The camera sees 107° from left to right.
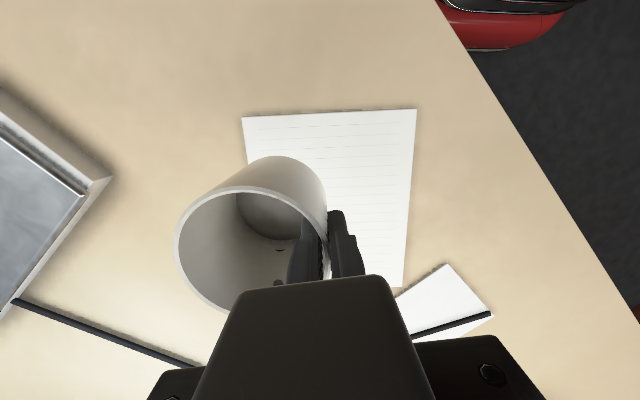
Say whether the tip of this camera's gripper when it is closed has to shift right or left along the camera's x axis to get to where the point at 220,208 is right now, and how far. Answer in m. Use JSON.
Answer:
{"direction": "left", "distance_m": 0.080}

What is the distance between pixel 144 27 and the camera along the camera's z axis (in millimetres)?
319

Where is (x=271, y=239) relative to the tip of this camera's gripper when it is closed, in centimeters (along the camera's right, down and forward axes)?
(-5.0, 2.3, 6.5)

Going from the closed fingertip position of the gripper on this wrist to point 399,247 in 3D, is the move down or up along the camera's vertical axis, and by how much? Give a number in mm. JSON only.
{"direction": "down", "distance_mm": 69}

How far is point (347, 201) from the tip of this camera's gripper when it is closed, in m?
0.233

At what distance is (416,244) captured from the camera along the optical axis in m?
0.435

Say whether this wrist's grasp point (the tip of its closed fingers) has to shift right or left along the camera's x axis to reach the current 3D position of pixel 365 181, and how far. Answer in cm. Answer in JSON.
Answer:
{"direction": "right", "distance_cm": 7.0}

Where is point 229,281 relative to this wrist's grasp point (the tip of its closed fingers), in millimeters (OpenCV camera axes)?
(-66, 41, 0)

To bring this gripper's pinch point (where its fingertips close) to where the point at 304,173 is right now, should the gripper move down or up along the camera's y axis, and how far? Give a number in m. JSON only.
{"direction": "up", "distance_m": 0.036}

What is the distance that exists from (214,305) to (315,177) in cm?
11.6

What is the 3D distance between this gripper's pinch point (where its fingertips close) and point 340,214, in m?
0.017

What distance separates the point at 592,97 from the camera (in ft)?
3.388

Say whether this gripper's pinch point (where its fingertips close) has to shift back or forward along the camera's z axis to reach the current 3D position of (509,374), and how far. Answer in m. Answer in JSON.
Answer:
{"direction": "back", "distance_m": 0.121}

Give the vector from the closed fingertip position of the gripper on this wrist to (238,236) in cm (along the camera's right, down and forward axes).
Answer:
(-7.4, 1.6, 3.9)

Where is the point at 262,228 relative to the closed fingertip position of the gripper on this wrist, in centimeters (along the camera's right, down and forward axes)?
(-5.8, 1.1, 6.1)

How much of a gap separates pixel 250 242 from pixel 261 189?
10.9 cm

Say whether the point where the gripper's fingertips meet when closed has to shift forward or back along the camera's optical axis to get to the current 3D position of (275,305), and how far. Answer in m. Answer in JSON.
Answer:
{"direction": "back", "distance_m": 0.124}

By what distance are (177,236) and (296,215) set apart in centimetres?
10.9

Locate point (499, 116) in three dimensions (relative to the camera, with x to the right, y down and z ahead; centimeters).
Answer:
(26.9, -12.5, 35.9)

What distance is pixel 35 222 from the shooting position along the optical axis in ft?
1.173
